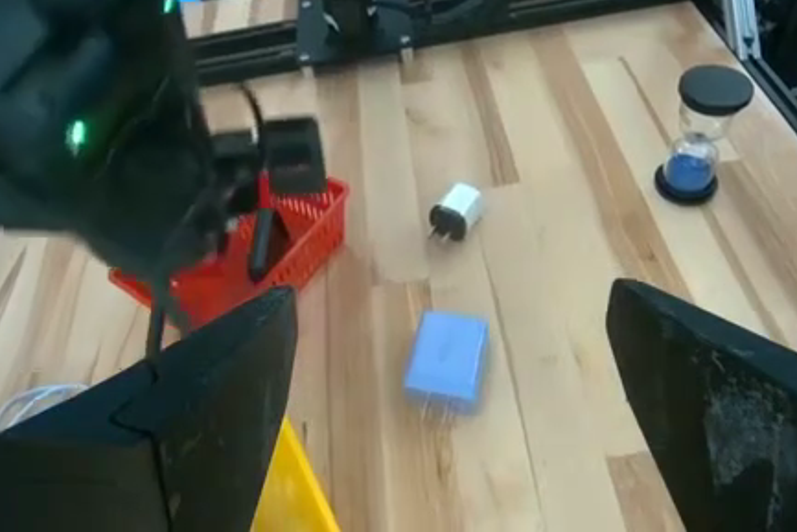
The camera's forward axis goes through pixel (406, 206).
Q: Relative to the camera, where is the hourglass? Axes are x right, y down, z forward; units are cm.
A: (21.0, -4.9, 42.0)
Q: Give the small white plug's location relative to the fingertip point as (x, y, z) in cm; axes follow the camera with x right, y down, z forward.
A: (2.8, -1.3, 34.0)
